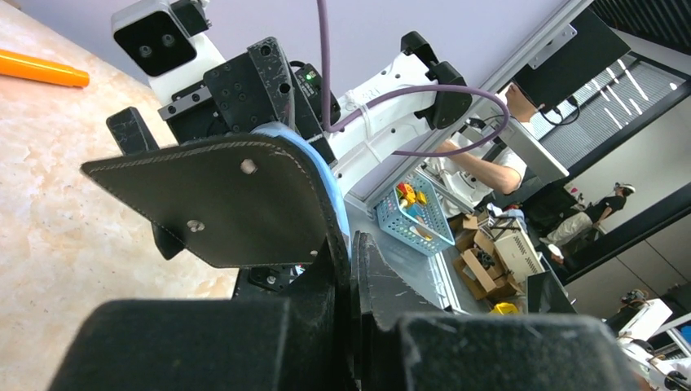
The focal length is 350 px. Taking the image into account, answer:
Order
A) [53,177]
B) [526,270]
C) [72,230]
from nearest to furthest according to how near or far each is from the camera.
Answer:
[72,230] → [53,177] → [526,270]

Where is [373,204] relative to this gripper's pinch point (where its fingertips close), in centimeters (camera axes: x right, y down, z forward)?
(6.0, 0.6, 80.4)

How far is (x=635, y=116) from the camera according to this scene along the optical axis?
409.2cm

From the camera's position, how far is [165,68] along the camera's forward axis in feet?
0.86

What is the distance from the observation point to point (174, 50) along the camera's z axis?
256 mm

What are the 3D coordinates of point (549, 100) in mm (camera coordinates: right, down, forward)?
(487, -233, 858)

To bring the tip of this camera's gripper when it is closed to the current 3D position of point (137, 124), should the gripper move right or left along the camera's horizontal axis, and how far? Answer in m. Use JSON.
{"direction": "left", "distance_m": 0.146}

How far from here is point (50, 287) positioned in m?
0.37

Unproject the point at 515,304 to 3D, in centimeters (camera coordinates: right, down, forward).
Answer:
(135.9, 90.1, 289.8)

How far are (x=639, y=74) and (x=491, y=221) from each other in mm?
2887

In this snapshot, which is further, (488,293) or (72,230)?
(488,293)

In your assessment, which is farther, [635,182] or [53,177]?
[635,182]

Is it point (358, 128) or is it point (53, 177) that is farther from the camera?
point (53, 177)

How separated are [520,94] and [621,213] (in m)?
4.00

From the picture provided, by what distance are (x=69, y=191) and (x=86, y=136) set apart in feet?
0.38

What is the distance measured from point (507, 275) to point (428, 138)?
2.64 metres

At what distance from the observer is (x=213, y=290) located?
49.2 cm

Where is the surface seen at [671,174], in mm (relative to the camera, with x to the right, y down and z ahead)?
(3431, -223, 3725)

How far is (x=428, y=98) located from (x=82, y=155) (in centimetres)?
48.4

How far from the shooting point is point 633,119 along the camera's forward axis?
4096 millimetres

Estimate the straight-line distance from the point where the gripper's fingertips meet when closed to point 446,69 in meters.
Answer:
0.34

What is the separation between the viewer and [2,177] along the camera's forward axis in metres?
0.41

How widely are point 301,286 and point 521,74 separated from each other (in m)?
0.96

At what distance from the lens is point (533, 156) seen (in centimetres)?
100.8

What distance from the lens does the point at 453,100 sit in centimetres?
45.3

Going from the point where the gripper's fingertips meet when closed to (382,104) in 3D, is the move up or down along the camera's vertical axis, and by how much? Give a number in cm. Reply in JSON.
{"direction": "up", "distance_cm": 12.8}

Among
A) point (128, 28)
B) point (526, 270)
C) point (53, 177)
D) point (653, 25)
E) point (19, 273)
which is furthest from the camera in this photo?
point (653, 25)
